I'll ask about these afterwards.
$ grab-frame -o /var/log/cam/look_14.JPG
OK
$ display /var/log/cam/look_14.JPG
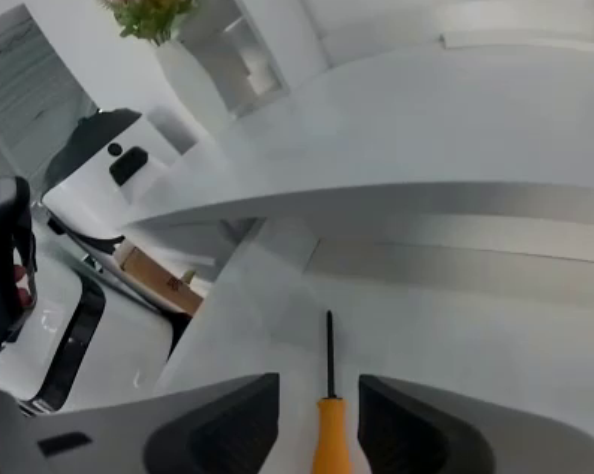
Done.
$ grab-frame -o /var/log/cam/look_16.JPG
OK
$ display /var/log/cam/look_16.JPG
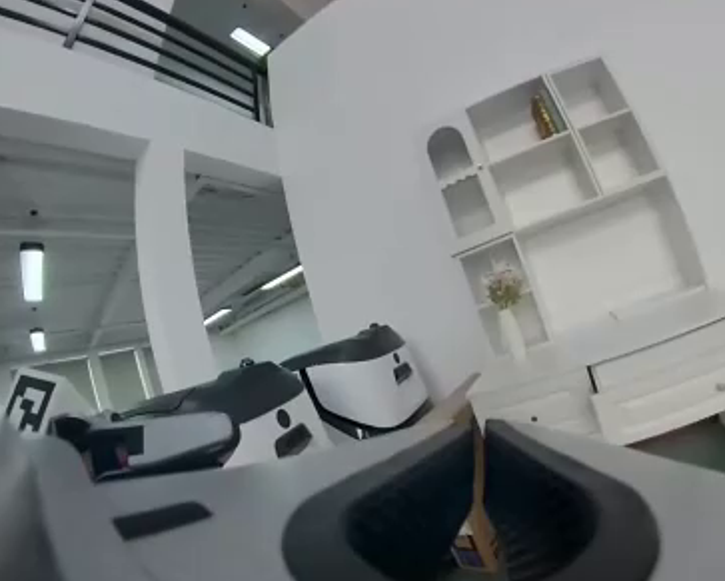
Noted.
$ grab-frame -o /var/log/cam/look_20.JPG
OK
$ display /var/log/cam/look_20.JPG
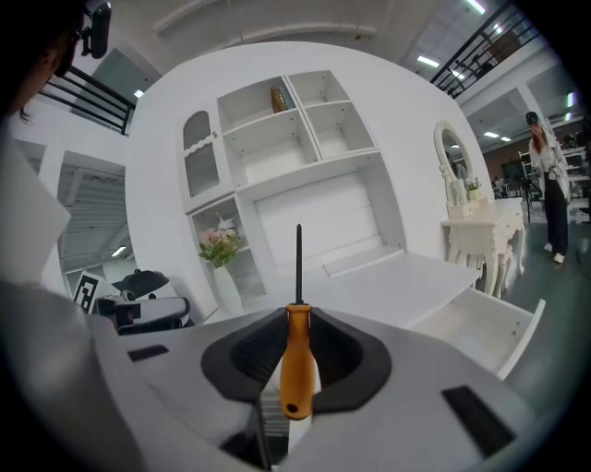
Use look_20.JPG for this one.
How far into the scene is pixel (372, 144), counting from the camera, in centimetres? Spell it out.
Fifty-six centimetres

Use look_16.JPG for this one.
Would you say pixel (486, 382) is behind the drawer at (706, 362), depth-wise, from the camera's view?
Yes

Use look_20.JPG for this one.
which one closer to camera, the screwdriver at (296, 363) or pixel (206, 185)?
The screwdriver at (296, 363)

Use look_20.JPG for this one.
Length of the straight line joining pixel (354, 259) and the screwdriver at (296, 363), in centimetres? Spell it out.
Seventy-two centimetres

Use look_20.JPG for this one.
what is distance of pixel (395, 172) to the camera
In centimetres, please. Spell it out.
Seventy-eight centimetres

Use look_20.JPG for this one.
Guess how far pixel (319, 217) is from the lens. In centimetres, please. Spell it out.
Eighty-three centimetres

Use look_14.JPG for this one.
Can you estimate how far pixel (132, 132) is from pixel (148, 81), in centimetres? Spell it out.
Thirty-one centimetres

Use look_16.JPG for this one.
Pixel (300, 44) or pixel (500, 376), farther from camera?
Pixel (300, 44)

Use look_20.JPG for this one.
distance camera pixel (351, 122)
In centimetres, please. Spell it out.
Sixty-two centimetres

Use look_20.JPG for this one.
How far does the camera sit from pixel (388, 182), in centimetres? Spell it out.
Fifty-eight centimetres

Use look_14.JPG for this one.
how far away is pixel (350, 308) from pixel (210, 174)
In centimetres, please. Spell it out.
Twenty-one centimetres

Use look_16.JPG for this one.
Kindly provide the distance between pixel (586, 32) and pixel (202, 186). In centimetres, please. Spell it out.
Two hundred eighty-one centimetres

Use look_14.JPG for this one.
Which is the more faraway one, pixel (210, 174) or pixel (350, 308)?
Pixel (210, 174)

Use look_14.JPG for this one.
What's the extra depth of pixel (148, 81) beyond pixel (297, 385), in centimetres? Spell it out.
Sixty-nine centimetres

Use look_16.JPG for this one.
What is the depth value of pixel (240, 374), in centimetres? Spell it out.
Eighty-six centimetres

